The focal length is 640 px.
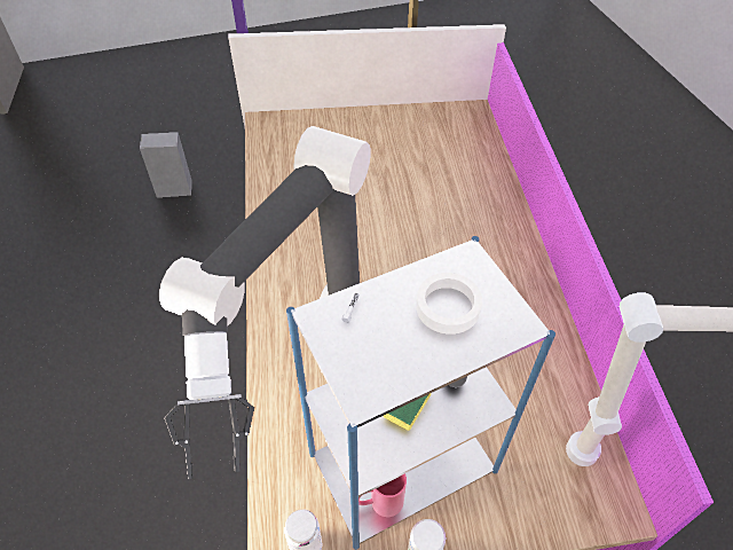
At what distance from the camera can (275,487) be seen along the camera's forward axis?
1361 mm

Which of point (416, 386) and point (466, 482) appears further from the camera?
point (466, 482)

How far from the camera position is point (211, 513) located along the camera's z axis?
218.3 cm

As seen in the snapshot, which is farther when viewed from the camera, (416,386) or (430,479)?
(430,479)

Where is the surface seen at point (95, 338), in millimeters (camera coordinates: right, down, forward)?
(-1070, 252, 2622)

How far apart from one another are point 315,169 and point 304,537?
0.66 m

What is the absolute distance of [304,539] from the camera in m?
1.16

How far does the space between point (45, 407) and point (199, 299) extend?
1.69 meters

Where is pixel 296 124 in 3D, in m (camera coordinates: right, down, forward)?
(-0.229, -0.494, 2.119)

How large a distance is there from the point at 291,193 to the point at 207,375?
13.16 inches

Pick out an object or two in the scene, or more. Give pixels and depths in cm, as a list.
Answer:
- jar (302, 531): 117.3 cm
- mug (385, 502): 124.5 cm

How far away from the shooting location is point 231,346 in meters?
2.60

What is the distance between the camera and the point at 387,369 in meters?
0.92

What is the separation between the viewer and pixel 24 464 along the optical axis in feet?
7.54

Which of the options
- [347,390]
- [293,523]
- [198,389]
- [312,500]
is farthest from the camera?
[312,500]

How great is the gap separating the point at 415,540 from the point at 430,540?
0.03 meters

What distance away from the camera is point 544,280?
171.1 centimetres

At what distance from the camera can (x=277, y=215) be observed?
3.613 feet
